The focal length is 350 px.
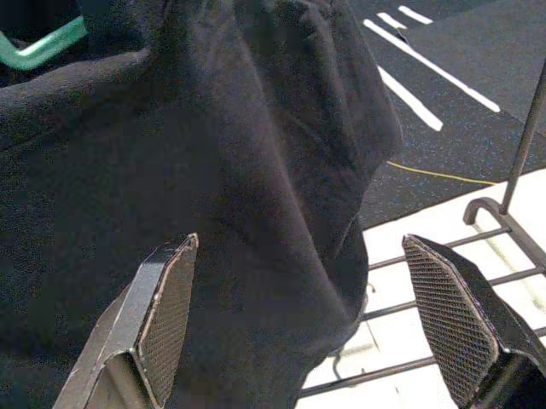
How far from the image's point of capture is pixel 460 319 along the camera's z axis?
0.079 meters

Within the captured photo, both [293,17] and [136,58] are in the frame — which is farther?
[293,17]

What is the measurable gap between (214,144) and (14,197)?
0.083 metres

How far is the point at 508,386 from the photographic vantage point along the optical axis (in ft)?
0.224

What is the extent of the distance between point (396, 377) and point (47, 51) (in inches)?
30.02

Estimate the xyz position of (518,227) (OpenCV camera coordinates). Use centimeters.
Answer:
(51.1, 5.7, 72.4)

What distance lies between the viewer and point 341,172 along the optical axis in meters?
0.260

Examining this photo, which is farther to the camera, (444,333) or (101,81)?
(101,81)

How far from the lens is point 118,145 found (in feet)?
0.475

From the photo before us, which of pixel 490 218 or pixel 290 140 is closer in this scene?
pixel 290 140

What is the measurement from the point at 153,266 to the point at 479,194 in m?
1.001

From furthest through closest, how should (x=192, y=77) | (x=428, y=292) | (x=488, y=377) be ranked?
1. (x=192, y=77)
2. (x=428, y=292)
3. (x=488, y=377)

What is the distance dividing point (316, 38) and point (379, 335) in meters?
0.726

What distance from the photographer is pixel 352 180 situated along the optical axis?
0.871 feet

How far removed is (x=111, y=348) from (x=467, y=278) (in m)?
0.079

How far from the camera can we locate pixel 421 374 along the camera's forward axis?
67.6 centimetres

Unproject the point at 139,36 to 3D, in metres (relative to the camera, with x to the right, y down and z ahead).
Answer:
(-0.049, -0.061, 0.128)

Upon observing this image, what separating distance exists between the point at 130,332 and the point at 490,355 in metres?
0.070

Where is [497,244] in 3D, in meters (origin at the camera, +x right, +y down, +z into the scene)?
(0.522, 0.105, 0.807)

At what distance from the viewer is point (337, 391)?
2.275 ft

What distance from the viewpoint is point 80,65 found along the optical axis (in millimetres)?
123

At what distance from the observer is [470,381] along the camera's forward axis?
0.075 m

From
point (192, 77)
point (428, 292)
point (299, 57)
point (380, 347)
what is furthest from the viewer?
point (380, 347)
